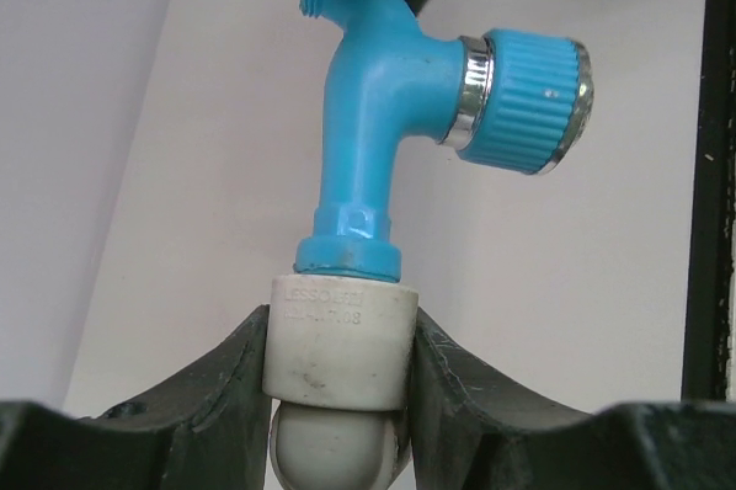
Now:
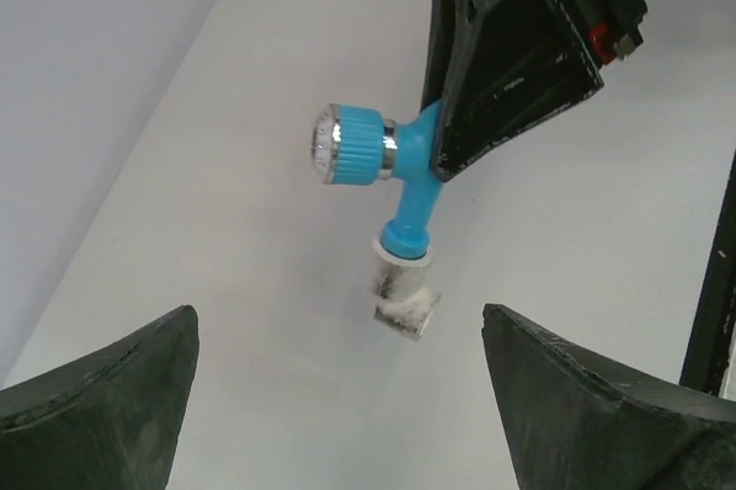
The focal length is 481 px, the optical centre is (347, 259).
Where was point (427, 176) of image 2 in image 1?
moved
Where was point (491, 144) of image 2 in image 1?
moved
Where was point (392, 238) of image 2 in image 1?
moved
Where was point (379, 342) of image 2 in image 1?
hidden
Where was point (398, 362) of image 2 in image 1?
hidden
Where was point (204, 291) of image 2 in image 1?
[215, 309]
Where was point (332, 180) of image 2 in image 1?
moved
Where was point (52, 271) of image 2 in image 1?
[73, 322]
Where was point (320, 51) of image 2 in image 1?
[271, 47]
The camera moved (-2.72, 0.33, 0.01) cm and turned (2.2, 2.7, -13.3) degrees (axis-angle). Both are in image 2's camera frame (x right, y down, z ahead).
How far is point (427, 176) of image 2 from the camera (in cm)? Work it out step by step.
Match in image 1: it moved, so can't triangulate
Depth ≈ 23.9 cm
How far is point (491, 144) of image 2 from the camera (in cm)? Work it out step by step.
Match in image 1: it moved, so can't triangulate
Depth ≈ 22.3 cm
